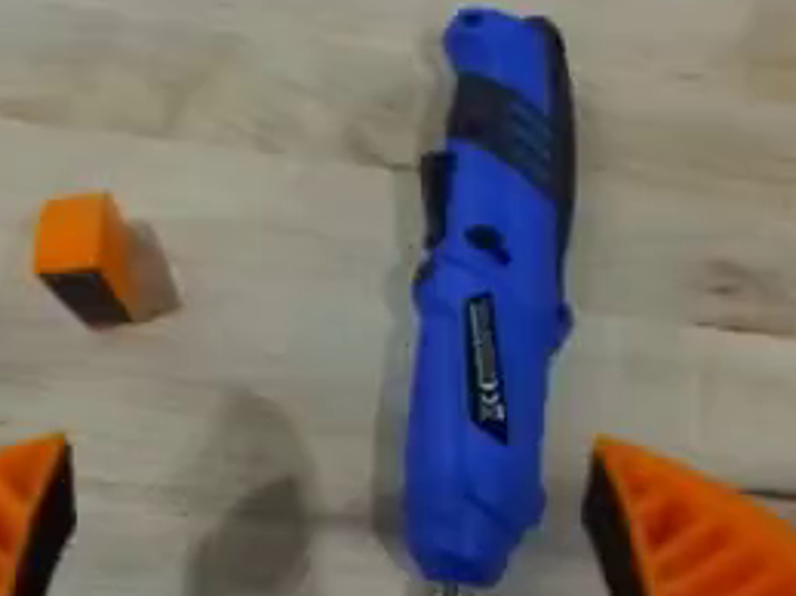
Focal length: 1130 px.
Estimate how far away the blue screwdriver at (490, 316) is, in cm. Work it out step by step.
Physical span ≈ 20.5 cm
Edge pixels: (478, 589), (505, 12)
Span in pixels = √((505 − 478)² + (589 − 12)²) = 578 px
Depth = focal length × physical span / span in pixels = 1130 × 20.5 / 578 = 40.1 cm
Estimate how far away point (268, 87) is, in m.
0.437
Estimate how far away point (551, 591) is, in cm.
41.1
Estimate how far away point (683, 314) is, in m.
0.425
